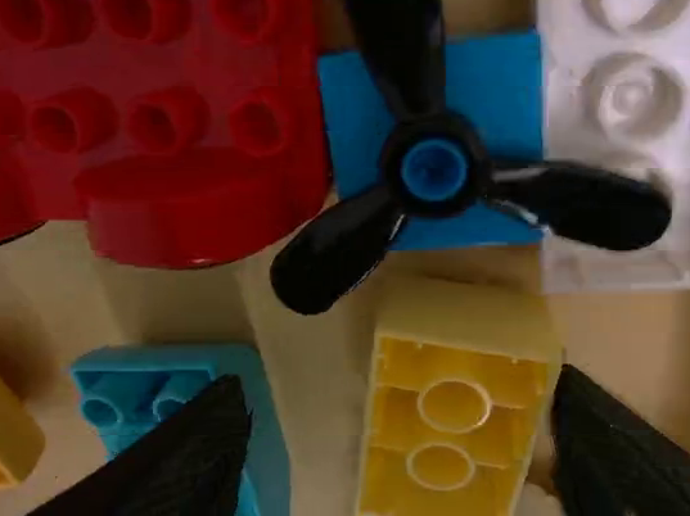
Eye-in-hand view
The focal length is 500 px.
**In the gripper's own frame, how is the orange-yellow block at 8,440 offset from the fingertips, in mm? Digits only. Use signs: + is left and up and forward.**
[87, -22, 8]

